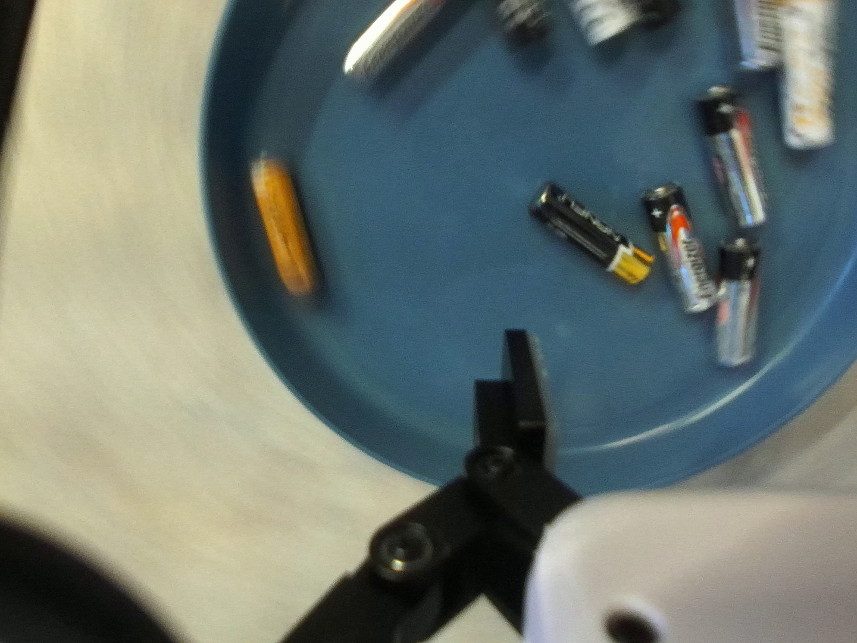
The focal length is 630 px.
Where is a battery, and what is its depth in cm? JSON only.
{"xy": [666, 206], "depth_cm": 22.6}
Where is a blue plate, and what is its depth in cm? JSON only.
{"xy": [424, 152], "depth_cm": 22.9}
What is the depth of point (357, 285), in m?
0.251
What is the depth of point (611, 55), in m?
0.214
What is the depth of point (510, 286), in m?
0.251
